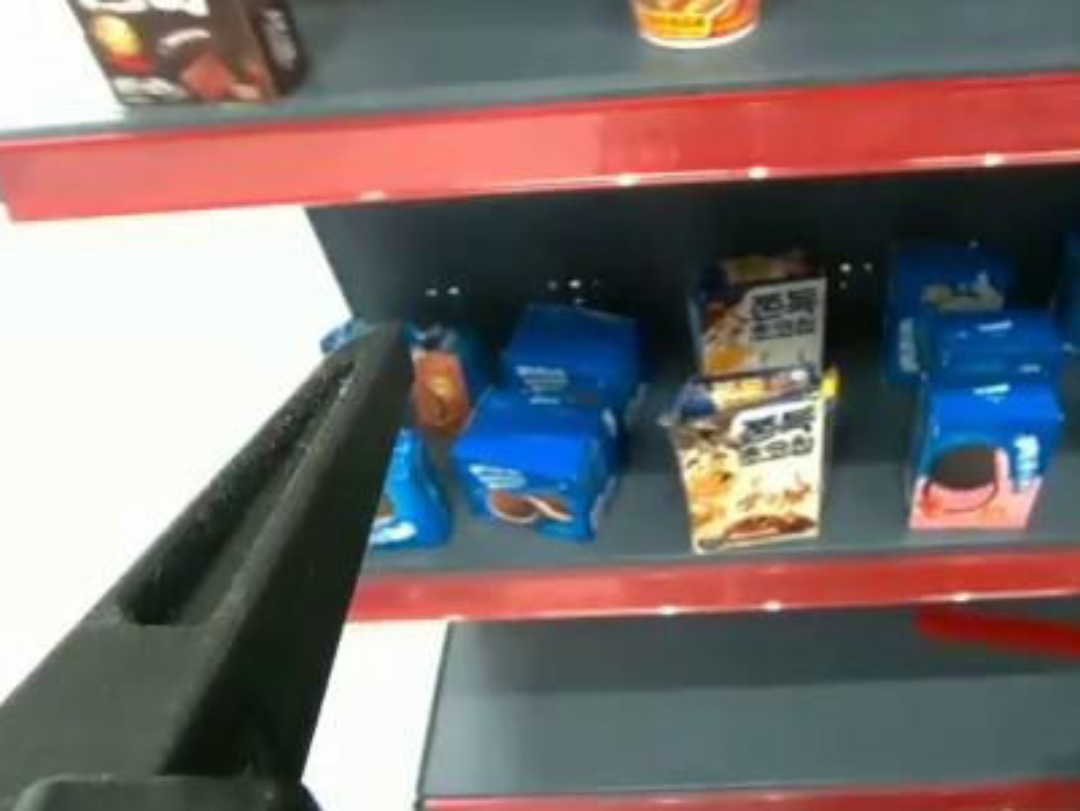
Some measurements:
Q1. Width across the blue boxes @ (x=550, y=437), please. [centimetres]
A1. approximately 13.2 centimetres

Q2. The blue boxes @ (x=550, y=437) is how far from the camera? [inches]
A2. approximately 28.0 inches

